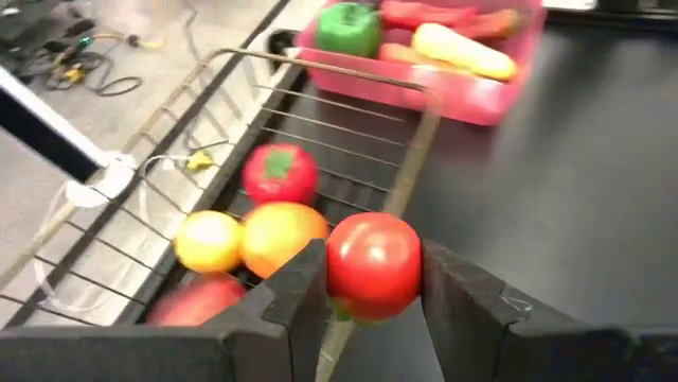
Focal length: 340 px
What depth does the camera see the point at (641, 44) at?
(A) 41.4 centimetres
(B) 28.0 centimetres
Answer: (A)
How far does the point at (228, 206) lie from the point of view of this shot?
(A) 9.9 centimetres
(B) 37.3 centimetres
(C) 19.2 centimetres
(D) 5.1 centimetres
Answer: (B)
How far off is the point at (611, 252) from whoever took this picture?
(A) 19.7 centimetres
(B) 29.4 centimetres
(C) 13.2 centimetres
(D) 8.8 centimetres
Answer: (B)
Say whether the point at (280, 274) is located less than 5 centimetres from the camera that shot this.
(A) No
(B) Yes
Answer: (A)
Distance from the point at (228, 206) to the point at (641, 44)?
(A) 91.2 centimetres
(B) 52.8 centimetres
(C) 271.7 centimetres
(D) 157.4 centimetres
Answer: (B)
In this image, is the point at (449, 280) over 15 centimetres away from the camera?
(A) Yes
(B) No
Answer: (B)
